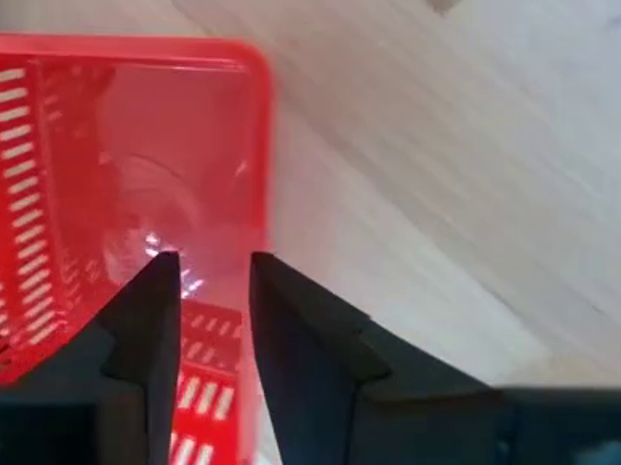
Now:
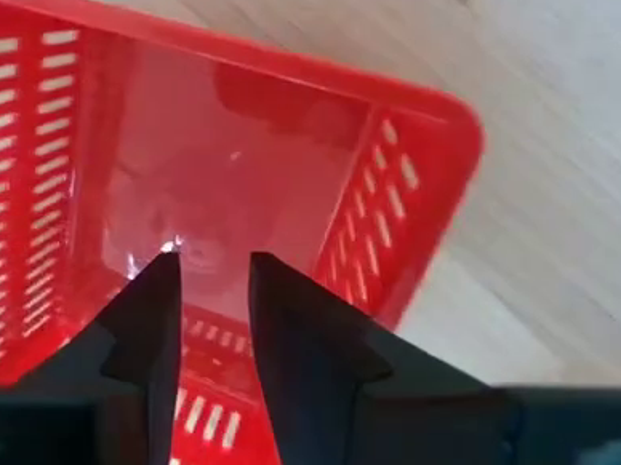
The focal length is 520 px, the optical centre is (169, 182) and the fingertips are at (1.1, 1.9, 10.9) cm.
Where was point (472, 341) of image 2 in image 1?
[464, 331]
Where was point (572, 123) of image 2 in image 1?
[545, 124]
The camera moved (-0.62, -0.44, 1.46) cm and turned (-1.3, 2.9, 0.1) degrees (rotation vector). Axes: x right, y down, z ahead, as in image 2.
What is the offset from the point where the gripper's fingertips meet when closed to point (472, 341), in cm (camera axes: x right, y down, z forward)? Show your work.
In image 1: (464, 331)
Lens distortion: small
Corrected for the turn = (464, 331) rotated by (1.3, -2.9, -0.1) degrees = (429, 314)
Shift in x = 429 − 472 = -43 px
Pixels from centre = 429 − 169 = 260 px
Depth = (focal length × move right − pixels from centre × move ahead) / shift = (520 × (-0.62) − 260 × 1.46) / (-43) = (-322.4 − 379.6) / (-43) = -702 / (-43) = 16.3 cm
Right of the camera ≈ 9.7 cm
Down from the camera ≈ 5.0 cm
Offset = (right, down, depth) − fingertips = (9.7, 5.0, 16.3) − (1.1, 1.9, 10.9) = (8.6, 3.1, 5.4) cm
Would closing now pinch that exact spot? no
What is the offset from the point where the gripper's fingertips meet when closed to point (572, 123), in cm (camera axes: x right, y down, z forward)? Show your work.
In image 1: (545, 124)
Lens distortion: small
Corrected for the turn = (545, 124) rotated by (1.3, -2.9, -0.1) degrees = (507, 114)
Shift in x = 507 − 572 = -65 px
Pixels from centre = 507 − 169 = 338 px
Depth = (focal length × move right − pixels from centre × move ahead) / shift = (520 × (-0.62) − 338 × 1.46) / (-65) = (-322.4 − 493.48) / (-65) = -815.88 / (-65) = 12.6 cm
Right of the camera = (x − centre x) × depth / focal length = (572 − 169) × 12.6 / 520 = 9.8 cm
Down from the camera = (y − centre y) × depth / focal length = (123 − 182) × 12.6 / 520 = -1.4 cm
Offset = (right, down, depth) − fingertips = (9.8, -1.4, 12.6) − (1.1, 1.9, 10.9) = (8.7, -3.3, 1.7) cm
Would closing now pinch that exact spot? no
